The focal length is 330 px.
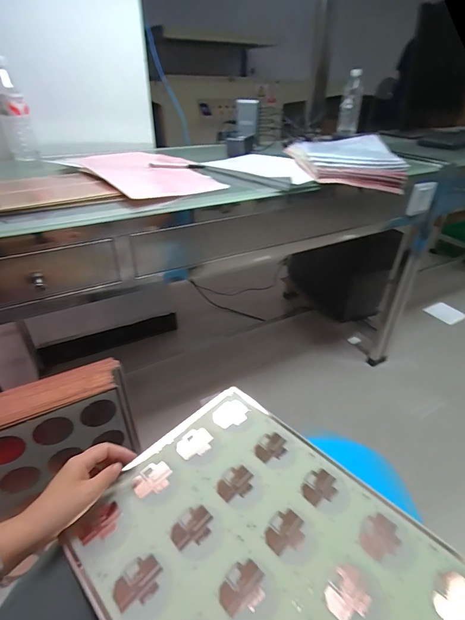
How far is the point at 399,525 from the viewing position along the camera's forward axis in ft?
1.408

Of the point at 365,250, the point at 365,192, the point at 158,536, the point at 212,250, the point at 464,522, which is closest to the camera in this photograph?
the point at 158,536

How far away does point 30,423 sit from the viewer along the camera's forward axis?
571mm

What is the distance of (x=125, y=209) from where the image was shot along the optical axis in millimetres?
583

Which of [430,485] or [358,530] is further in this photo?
[430,485]

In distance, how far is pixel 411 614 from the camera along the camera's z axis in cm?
35.5

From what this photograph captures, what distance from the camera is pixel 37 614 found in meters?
0.379

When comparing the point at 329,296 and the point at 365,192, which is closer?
the point at 365,192

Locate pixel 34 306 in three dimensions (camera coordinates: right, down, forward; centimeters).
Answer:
(-33.8, -0.6, 57.0)

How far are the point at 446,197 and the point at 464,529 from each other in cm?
167.2

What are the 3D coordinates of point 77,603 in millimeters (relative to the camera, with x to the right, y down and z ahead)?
(-179, 337, 383)

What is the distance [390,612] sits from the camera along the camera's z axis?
358 millimetres

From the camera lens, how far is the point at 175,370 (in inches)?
46.02

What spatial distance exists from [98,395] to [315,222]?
64.2 centimetres

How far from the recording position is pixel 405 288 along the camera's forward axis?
3.667 ft

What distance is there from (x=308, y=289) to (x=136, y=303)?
0.696m

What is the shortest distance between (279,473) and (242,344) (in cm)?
86.3

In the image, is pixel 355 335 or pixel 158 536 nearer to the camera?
pixel 158 536

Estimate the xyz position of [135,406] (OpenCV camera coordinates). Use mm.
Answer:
(-324, 322, 1110)

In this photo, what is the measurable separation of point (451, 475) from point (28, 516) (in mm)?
2127

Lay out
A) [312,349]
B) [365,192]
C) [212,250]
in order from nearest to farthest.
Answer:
[212,250] < [365,192] < [312,349]

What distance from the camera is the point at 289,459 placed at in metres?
0.504

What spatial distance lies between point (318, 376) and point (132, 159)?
41.18 inches
